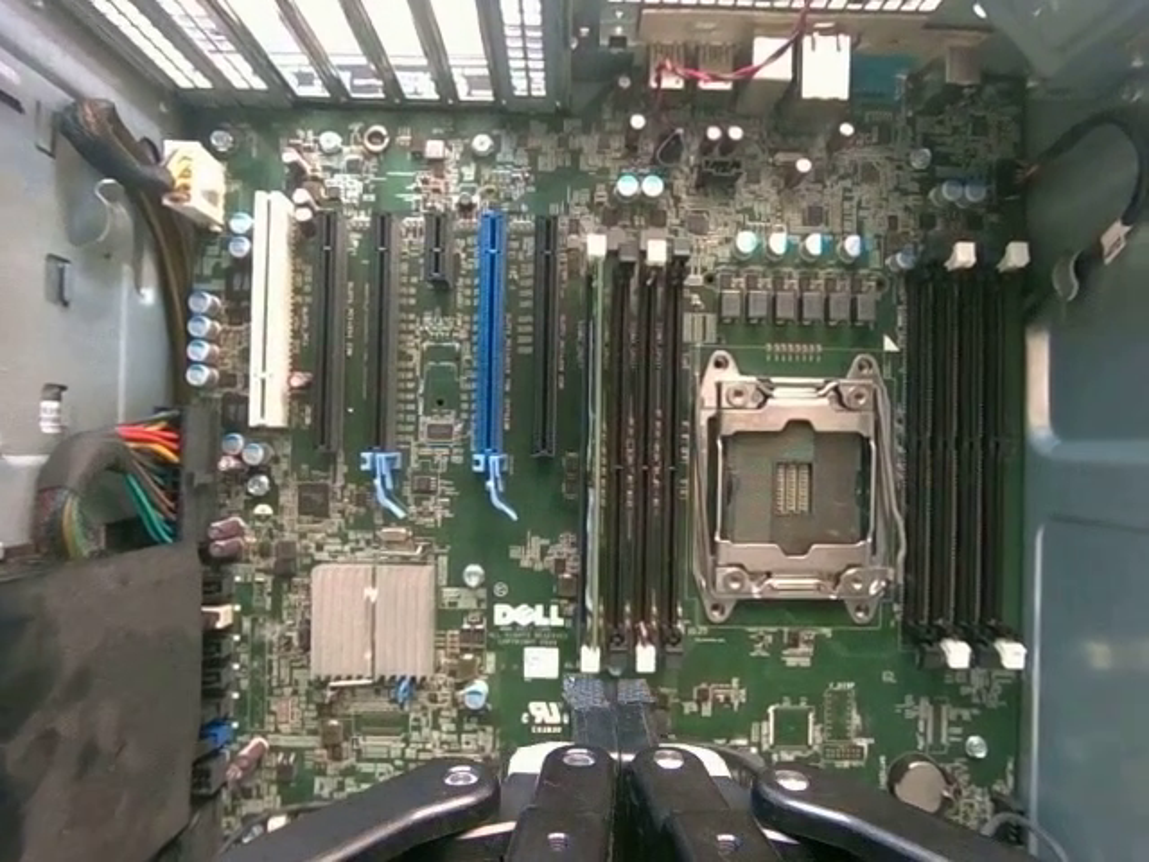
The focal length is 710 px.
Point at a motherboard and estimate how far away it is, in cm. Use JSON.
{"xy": [568, 395], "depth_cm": 27.3}
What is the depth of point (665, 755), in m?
0.100
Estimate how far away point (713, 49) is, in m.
0.258
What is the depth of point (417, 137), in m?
0.274
